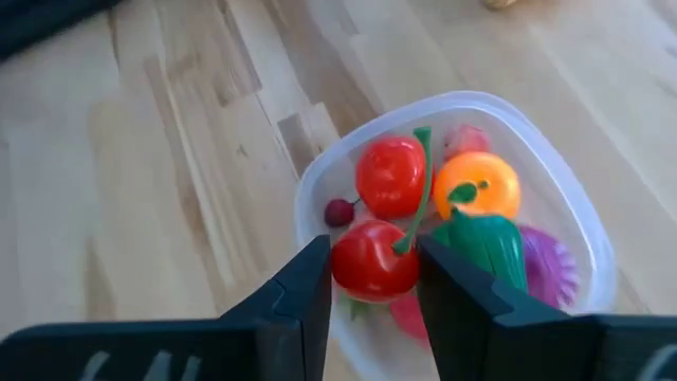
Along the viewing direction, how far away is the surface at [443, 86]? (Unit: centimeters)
27.9

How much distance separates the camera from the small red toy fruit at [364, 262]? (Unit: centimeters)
9.6

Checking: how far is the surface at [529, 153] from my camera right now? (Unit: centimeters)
25.2

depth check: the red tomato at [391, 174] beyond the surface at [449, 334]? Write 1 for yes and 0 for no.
1

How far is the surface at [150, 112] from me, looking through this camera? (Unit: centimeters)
32.5

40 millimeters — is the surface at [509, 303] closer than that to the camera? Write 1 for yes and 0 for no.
0

